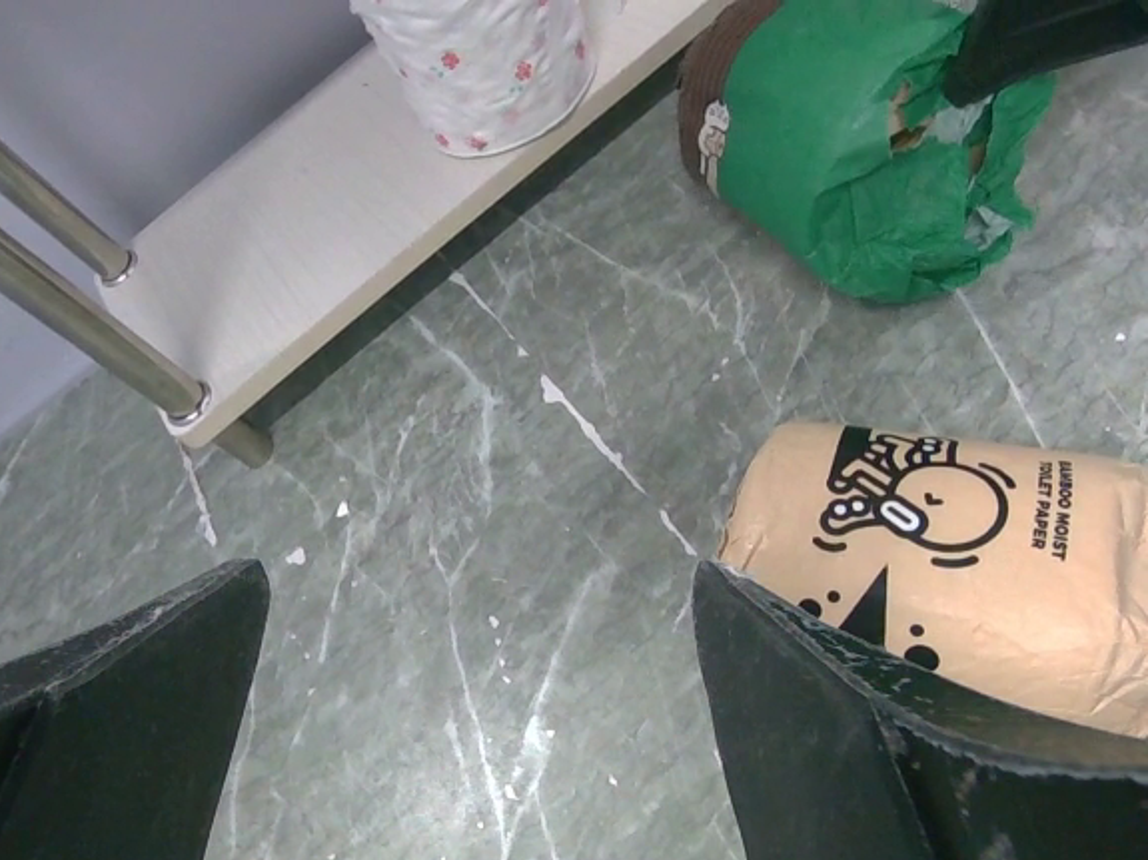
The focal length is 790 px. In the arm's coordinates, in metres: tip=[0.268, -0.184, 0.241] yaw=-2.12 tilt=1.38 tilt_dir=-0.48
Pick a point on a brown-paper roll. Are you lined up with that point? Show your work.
Brown-paper roll: pixel (985, 559)
Where the gripper would land if lowered straight down: (683, 766)
Error right in the image ~ 0.112 m
Error up in the image ~ 0.041 m
Image right, in the arm's axes = (cos(yaw), sin(yaw)) = (cos(-2.12), sin(-2.12)) = (-0.522, -0.853)
Image up, in the arm's axes = (-sin(yaw), cos(yaw)) = (0.853, -0.522)
Move = error right * image right + error up * image up = 0.112 * (-0.522, -0.853) + 0.041 * (0.853, -0.522) = (-0.023, -0.117) m
Target = tip + move = (0.268, -0.184) + (-0.023, -0.117) = (0.245, -0.301) m
Length of the move = sqrt((-0.023)**2 + (-0.117)**2) = 0.119 m
Lined up (within 0.02 m)? 0.119 >= 0.02, so no
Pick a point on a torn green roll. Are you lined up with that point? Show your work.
Torn green roll: pixel (817, 120)
Where the gripper would land if lowered straight down: (683, 766)
Error right in the image ~ 0.097 m
Error up in the image ~ 0.244 m
Image right, in the arm's axes = (cos(yaw), sin(yaw)) = (cos(-2.12), sin(-2.12)) = (-0.522, -0.853)
Image up, in the arm's axes = (-sin(yaw), cos(yaw)) = (0.853, -0.522)
Move = error right * image right + error up * image up = 0.097 * (-0.522, -0.853) + 0.244 * (0.853, -0.522) = (0.157, -0.210) m
Target = tip + move = (0.268, -0.184) + (0.157, -0.210) = (0.425, -0.394) m
Length of the move = sqrt(0.157**2 + (-0.210)**2) = 0.262 m
Lined up (within 0.02 m)? 0.262 >= 0.02, so no
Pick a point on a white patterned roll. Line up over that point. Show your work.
White patterned roll: pixel (494, 70)
Where the gripper would land if lowered straight down: (683, 766)
Error right in the image ~ -0.048 m
Error up in the image ~ 0.327 m
Image right, in the arm's axes = (cos(yaw), sin(yaw)) = (cos(-2.12), sin(-2.12)) = (-0.522, -0.853)
Image up, in the arm's axes = (-sin(yaw), cos(yaw)) = (0.853, -0.522)
Move = error right * image right + error up * image up = -0.048 * (-0.522, -0.853) + 0.327 * (0.853, -0.522) = (0.304, -0.130) m
Target = tip + move = (0.268, -0.184) + (0.304, -0.130) = (0.572, -0.314) m
Length of the move = sqrt(0.304**2 + (-0.130)**2) = 0.331 m
Lined up before moving (within 0.02 m)? 0.331 >= 0.02, so no
